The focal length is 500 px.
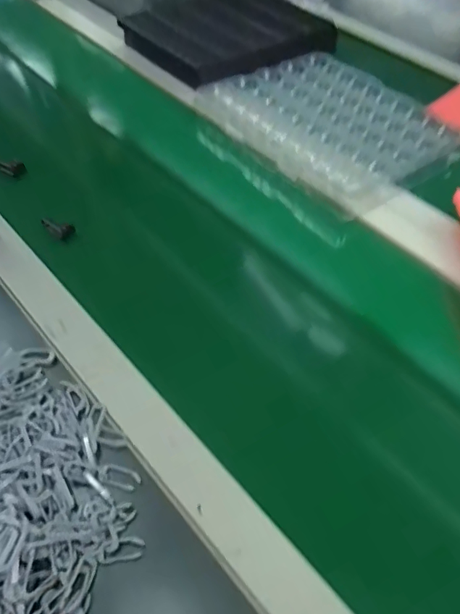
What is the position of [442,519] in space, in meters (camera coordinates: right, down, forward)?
(0.387, 0.388, 0.899)

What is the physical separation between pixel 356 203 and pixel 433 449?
598mm

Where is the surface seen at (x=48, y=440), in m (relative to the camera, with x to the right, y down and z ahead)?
(-0.135, 0.100, 0.375)

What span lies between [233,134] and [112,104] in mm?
629

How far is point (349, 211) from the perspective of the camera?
1.819ft

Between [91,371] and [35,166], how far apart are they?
108.1cm

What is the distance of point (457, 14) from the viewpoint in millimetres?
1012

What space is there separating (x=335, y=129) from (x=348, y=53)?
289 mm

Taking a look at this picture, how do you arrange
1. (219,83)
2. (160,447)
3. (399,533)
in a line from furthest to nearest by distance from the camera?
1. (399,533)
2. (219,83)
3. (160,447)

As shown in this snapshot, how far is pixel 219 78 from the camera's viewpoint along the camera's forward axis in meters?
0.707

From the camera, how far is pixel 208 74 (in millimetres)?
707

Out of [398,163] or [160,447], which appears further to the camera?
[398,163]

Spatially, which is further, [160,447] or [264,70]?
[264,70]

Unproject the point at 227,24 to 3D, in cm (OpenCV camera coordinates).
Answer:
(-0.3, -43.5, 75.7)

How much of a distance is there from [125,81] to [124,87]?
21mm

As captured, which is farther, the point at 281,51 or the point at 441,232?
the point at 281,51

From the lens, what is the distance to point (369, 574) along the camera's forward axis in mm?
920

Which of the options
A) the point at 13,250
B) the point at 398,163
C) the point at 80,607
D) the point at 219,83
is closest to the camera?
the point at 80,607

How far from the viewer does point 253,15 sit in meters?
0.776

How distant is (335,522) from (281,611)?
0.725 meters

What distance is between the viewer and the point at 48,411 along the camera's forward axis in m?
0.397

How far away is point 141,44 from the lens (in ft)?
2.582

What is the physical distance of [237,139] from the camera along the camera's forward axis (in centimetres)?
63.2
